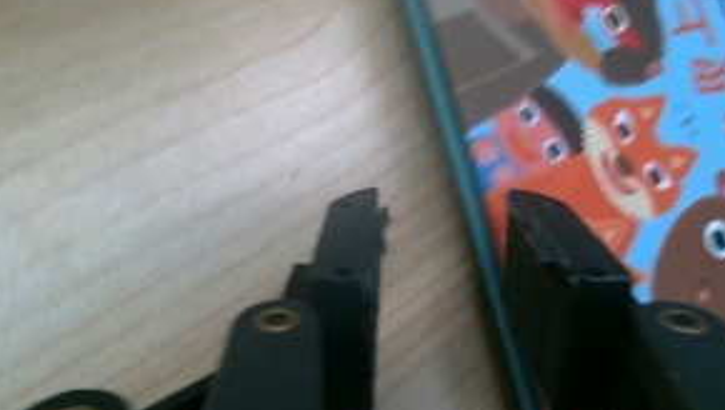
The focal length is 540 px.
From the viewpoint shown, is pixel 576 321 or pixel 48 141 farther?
pixel 48 141

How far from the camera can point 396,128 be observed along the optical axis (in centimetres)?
13.2

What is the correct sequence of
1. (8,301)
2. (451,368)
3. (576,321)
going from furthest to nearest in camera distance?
(451,368) > (8,301) > (576,321)

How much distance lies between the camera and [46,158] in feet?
0.36

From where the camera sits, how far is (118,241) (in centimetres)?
10.8

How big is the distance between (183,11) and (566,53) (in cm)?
8.5

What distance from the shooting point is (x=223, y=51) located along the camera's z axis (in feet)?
0.41

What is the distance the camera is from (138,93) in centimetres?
11.6

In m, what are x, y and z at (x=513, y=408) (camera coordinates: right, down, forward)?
(0.035, 0.047, 0.122)

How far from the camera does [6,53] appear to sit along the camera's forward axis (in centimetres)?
11.1

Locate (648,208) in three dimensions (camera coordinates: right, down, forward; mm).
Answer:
(62, 1, 113)

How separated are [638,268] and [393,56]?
75 mm

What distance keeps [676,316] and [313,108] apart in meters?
0.09

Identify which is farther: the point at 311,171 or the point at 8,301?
the point at 311,171

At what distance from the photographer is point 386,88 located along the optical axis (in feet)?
0.44

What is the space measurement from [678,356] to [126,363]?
0.304 ft

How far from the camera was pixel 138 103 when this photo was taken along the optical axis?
0.381ft

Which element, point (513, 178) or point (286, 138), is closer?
point (513, 178)

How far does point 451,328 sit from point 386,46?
0.07 metres

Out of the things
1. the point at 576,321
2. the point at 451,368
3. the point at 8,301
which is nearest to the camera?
the point at 576,321

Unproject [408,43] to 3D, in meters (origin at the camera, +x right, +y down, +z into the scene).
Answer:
(0.012, -0.041, 0.139)

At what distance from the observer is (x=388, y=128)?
0.13m
